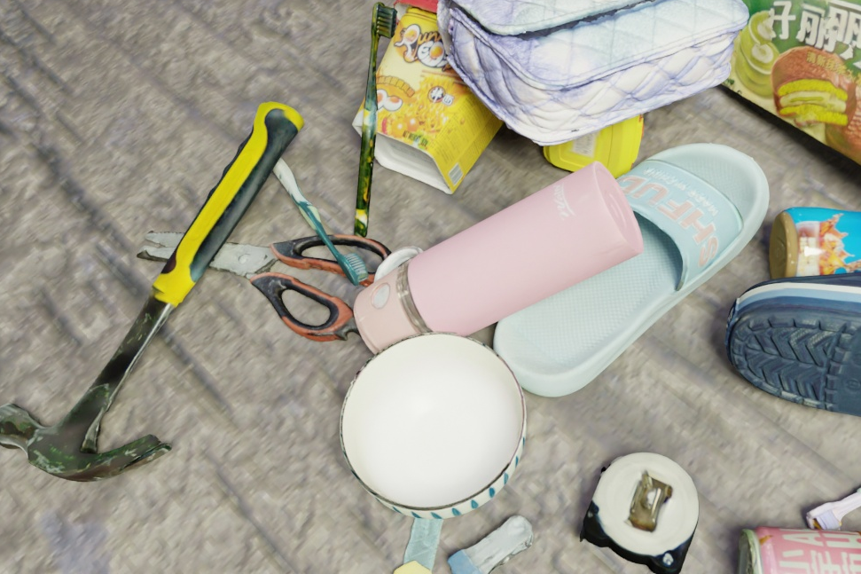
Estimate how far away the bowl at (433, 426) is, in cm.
52.6
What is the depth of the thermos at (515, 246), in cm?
55.1
